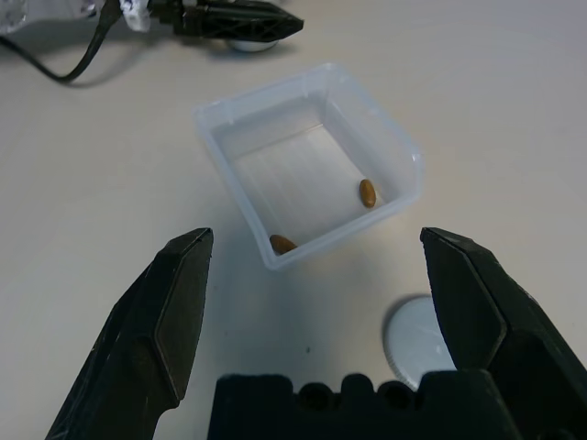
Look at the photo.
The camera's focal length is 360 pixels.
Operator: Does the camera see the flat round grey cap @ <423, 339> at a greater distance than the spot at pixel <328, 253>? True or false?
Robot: false
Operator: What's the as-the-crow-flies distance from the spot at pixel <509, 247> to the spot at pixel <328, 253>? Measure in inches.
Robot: ~4.6 in
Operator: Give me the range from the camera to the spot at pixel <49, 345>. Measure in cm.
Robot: ~19.9 cm
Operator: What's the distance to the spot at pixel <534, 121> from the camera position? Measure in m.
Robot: ~0.288 m
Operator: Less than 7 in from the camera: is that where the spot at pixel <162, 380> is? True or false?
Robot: true
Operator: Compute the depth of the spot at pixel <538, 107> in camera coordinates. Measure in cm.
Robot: ~29.6 cm
